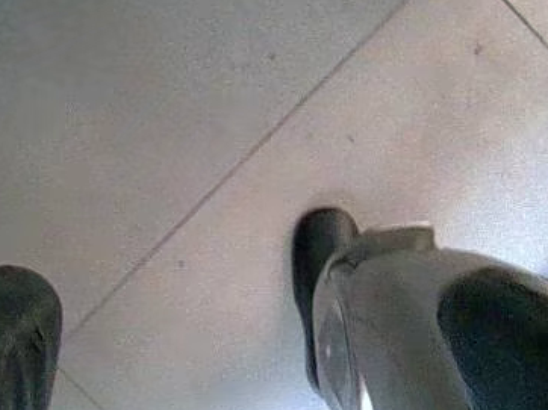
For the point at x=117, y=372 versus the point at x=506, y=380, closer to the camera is the point at x=506, y=380.
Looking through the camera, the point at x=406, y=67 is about sixty centimetres away.
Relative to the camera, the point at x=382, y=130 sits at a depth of sixty centimetres.
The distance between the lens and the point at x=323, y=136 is sixty-one centimetres.
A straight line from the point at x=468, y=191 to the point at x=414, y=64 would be thirteen centimetres long.
